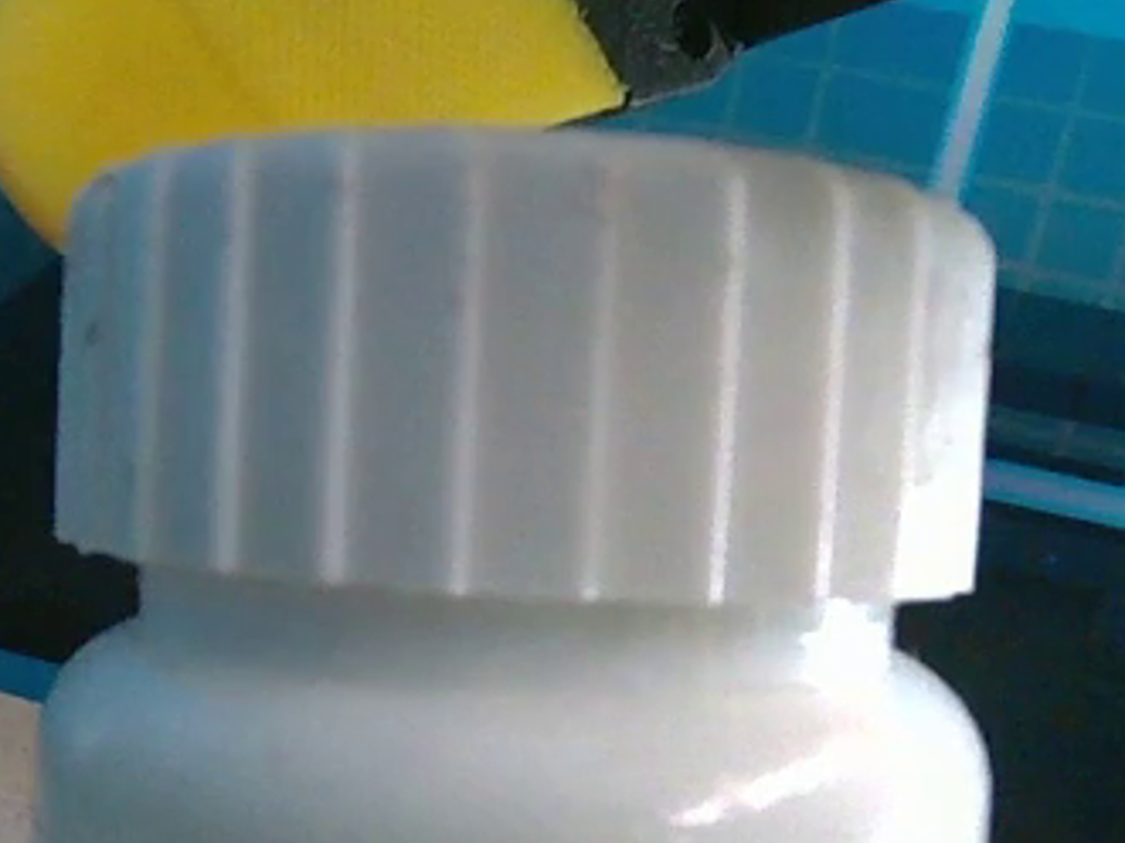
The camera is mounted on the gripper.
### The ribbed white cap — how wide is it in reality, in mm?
15 mm

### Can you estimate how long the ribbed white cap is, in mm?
37 mm

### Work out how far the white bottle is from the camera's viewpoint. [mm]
43 mm

